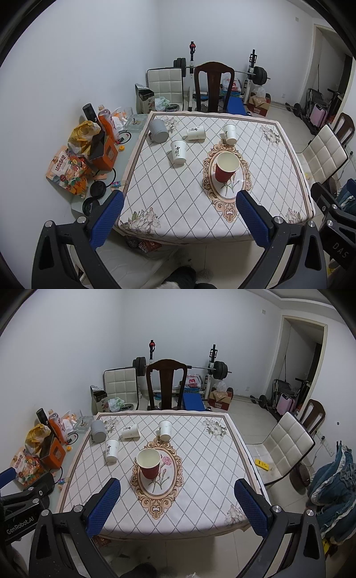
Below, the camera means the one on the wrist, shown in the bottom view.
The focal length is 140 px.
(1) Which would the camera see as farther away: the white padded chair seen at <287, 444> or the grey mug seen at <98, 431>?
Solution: The white padded chair
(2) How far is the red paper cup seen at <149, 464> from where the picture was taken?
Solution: 45.8 centimeters
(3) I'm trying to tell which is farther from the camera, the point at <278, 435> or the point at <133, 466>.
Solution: The point at <278, 435>
